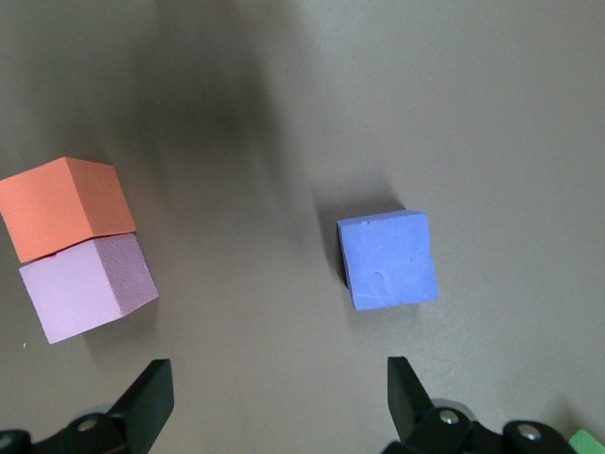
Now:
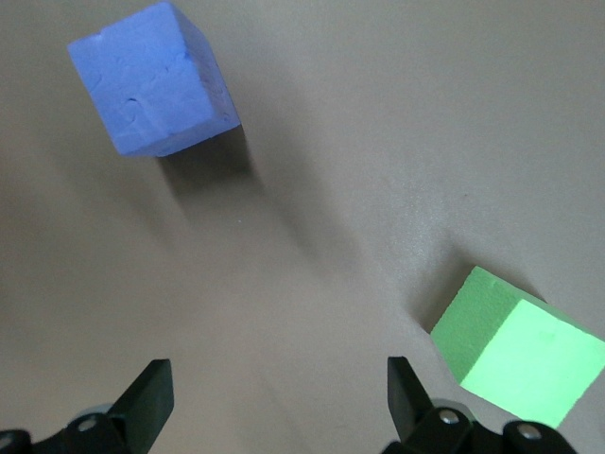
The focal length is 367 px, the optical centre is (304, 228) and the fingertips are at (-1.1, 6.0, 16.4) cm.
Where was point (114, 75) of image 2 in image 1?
[369, 253]
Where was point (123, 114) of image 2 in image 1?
[368, 282]
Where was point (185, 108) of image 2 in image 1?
[417, 288]
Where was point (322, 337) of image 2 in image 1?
out of view
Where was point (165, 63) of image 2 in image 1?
[411, 255]
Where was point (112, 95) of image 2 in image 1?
[363, 266]
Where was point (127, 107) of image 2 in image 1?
[372, 277]
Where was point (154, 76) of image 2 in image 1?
[400, 261]
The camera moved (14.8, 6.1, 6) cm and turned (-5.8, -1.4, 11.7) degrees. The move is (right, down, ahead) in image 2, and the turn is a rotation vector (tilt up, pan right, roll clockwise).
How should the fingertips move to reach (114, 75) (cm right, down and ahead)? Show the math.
In image 1: (369, 253)
Lens distortion: small
Corrected for the turn = (369, 253) rotated by (5.8, 1.4, -11.7) degrees = (378, 201)
Shift in x = 378 - 114 = 264 px
Pixels from centre = 378 - 304 = 74 px
Depth = (focal length * move right - pixels from centre * move ahead) / shift = (367 * 14.8 - 74 * 6) / 264 = (5431.6 - 444) / 264 = 4987.6 / 264 = 18.9 cm
Right of the camera ~ -9.9 cm
Down from the camera ~ -8.0 cm
From the fingertips = (right, down, depth) - fingertips = (-9.9, -8.0, 18.9) - (-1.1, 6.0, 16.4) = (-8.8, -14.0, 2.5) cm
Between the fingers? no
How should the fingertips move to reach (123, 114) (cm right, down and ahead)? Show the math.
In image 1: (368, 282)
Lens distortion: small
Corrected for the turn = (368, 282) rotated by (5.8, 1.4, -11.7) degrees = (383, 230)
Shift in x = 383 - 123 = 260 px
Pixels from centre = 383 - 304 = 79 px
Depth = (focal length * move right - pixels from centre * move ahead) / shift = (367 * 14.8 - 79 * 6) / 260 = (5431.6 - 474) / 260 = 4957.6 / 260 = 19.1 cm
Right of the camera = (x - centre x) * depth / focal length = (123 - 304) * 19.1 / 367 = -9.4 cm
Down from the camera = (y - centre y) * depth / focal length = (114 - 228) * 19.1 / 367 = -5.9 cm
From the fingertips = (right, down, depth) - fingertips = (-9.4, -5.9, 19.1) - (-1.1, 6.0, 16.4) = (-8.3, -11.9, 2.7) cm
Between the fingers? no
